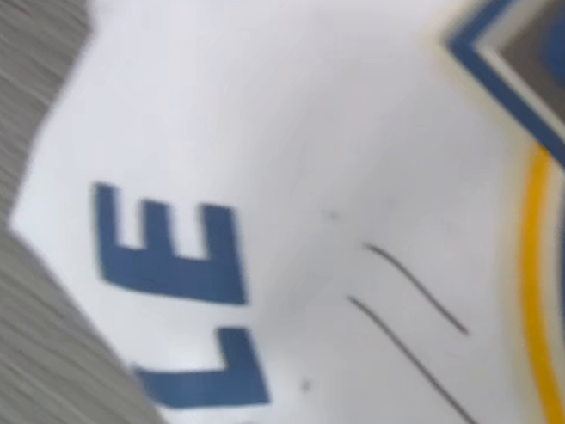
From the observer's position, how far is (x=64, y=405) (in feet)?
0.55

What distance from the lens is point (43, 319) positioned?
0.16 m

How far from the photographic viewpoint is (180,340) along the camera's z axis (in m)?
0.13

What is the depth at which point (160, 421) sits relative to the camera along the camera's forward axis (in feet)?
0.51

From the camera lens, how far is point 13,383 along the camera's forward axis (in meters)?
0.17

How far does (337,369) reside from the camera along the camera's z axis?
11.1 centimetres

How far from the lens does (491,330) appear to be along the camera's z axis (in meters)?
0.10

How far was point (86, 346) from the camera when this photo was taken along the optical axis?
0.16m

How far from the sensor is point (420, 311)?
102 millimetres
